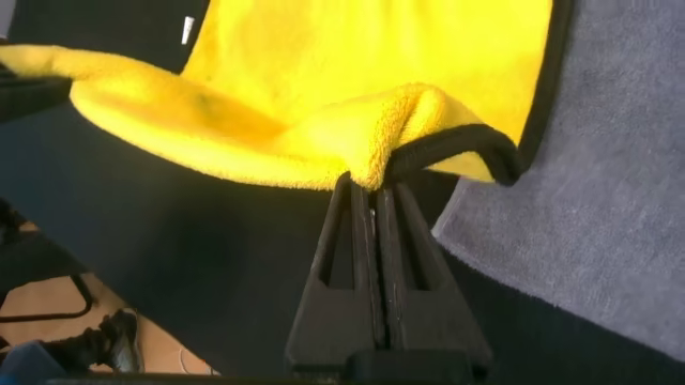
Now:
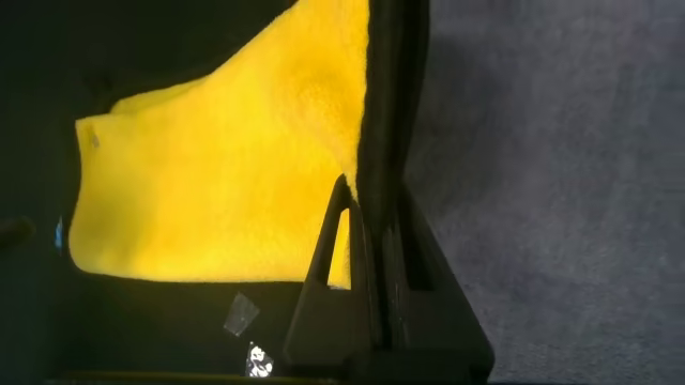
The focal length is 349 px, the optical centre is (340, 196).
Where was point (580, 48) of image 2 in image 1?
out of view
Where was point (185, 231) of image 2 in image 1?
[326, 85]
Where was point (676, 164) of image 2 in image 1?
out of view
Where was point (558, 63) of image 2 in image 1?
out of view
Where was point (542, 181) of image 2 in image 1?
out of view
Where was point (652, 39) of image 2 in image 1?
out of view
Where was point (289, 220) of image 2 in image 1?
[452, 72]
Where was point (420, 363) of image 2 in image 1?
on the gripper
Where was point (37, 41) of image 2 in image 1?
out of view
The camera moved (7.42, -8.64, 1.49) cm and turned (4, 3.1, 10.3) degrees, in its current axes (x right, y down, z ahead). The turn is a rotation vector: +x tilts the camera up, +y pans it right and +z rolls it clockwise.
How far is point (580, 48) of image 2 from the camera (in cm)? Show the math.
Same point in image 1: out of view, so can't triangulate
Estimated depth ~ 16.5 cm
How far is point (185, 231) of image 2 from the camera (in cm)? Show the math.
Same point in image 1: (326, 85)
Lens distortion: small
Without the rotation = (326, 85) rotated by (-4, -3.1, -10.3) degrees = (290, 117)
Disparity in y = 117 - 231 = -114 px
Pixels from centre = 117 - 196 = -79 px
Depth = (focal length * move down - pixels from centre * move ahead) / disparity = (349 * (-8.64) - (-79) * 1.49) / (-114) = (-3015.36 - (-117.71)) / (-114) = -2897.65 / (-114) = 25.4 cm
